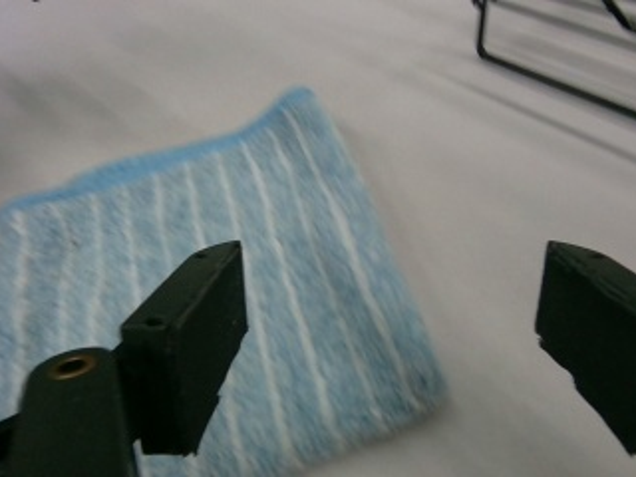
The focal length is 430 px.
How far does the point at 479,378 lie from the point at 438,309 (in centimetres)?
2.8

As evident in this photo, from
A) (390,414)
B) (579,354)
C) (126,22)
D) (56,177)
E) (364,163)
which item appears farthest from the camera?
(126,22)

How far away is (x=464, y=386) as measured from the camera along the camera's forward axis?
138 millimetres

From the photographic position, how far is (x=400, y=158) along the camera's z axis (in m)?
0.202

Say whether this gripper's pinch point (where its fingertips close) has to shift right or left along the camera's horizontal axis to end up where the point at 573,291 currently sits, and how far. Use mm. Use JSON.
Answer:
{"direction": "right", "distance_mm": 32}

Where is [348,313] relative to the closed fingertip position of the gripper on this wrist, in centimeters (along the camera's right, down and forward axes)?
(-0.6, 2.1, 4.9)

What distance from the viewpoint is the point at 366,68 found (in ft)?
0.812

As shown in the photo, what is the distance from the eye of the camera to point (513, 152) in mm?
192

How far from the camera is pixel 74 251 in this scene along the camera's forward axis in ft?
0.663

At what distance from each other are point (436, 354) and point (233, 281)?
0.084 m

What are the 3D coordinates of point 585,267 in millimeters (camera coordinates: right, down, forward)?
(51, 6, 79)

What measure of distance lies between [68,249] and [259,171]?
0.092 m

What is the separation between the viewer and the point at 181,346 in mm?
68

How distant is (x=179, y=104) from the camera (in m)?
0.255

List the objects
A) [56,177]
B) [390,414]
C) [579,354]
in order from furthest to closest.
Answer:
[56,177], [390,414], [579,354]

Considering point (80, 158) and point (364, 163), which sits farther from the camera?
point (80, 158)

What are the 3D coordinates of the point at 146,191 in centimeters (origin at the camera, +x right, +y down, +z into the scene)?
(-8.3, -2.3, 21.7)

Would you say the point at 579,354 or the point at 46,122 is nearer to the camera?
the point at 579,354

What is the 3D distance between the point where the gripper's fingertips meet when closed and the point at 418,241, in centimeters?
6.7

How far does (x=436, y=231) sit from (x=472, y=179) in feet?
0.108

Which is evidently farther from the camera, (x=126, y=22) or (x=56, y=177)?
(x=126, y=22)

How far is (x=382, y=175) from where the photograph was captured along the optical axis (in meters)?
0.197

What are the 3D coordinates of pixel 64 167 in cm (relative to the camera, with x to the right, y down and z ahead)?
(-13.3, -3.7, 23.8)

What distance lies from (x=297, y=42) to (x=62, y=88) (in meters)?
0.151

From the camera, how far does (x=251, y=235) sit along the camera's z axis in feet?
0.623

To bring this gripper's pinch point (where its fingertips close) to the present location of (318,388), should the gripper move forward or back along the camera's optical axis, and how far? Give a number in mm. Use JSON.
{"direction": "forward", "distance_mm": 35}

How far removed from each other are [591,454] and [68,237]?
22.3 cm
